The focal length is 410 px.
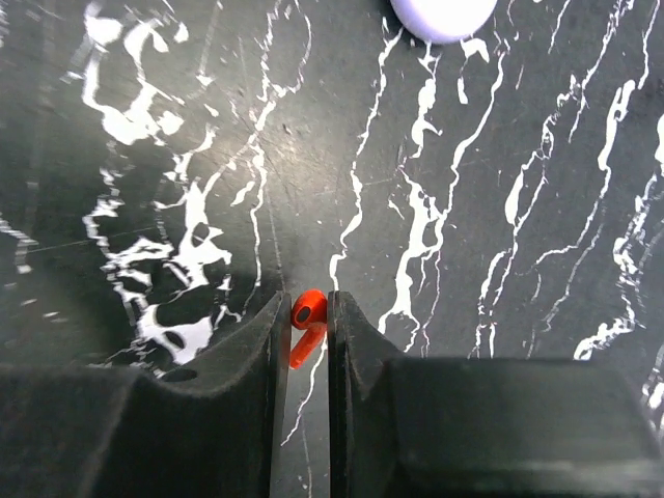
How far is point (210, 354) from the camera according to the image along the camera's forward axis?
0.087 meters

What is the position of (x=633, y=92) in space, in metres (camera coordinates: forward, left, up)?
(0.235, -0.175, 0.093)

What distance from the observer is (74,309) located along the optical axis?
0.474ft

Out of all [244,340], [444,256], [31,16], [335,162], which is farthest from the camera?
[444,256]

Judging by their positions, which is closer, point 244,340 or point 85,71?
point 244,340

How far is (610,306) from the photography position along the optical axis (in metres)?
0.265

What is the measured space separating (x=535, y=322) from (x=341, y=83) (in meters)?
0.177

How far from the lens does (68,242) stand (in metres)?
0.140

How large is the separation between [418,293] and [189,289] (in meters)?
0.108

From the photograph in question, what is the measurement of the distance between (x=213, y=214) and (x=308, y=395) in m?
0.094

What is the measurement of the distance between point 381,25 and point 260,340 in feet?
0.463

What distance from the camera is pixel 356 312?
118 millimetres

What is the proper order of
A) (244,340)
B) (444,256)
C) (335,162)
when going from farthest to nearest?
(444,256)
(335,162)
(244,340)

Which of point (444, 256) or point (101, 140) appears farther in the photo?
point (444, 256)

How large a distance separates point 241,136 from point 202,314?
0.072 m

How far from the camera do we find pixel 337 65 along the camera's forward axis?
0.539ft

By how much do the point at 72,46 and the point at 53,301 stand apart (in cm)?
8.5

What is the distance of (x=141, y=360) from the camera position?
15.7 centimetres

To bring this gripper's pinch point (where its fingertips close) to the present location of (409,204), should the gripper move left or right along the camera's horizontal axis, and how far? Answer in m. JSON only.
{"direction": "right", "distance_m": 0.044}

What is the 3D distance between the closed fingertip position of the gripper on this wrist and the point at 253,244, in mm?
35

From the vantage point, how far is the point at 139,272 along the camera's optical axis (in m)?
0.151

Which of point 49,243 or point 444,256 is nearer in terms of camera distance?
point 49,243

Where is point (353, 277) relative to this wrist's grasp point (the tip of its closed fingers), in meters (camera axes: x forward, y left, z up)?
(0.037, -0.017, 0.006)

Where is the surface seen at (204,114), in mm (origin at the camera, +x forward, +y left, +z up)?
(149, 47, 51)

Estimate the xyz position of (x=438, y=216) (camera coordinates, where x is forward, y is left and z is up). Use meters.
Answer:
(0.198, -0.051, 0.018)

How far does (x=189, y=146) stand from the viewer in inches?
5.86

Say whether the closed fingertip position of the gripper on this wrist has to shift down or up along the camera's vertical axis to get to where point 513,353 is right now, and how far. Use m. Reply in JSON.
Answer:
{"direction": "down", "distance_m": 0.042}
